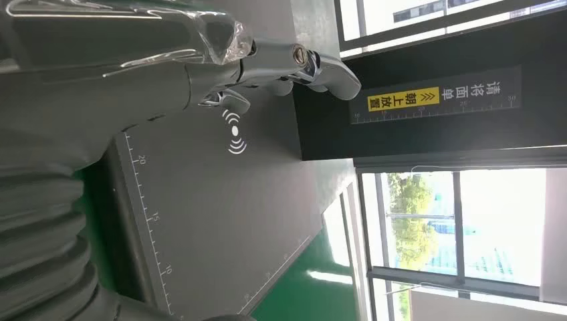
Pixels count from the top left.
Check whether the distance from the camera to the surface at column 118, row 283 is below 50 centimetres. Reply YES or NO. YES.
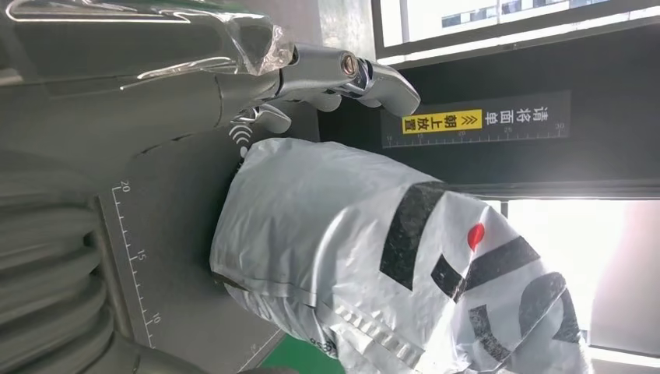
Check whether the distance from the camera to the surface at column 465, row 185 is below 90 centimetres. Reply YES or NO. YES.
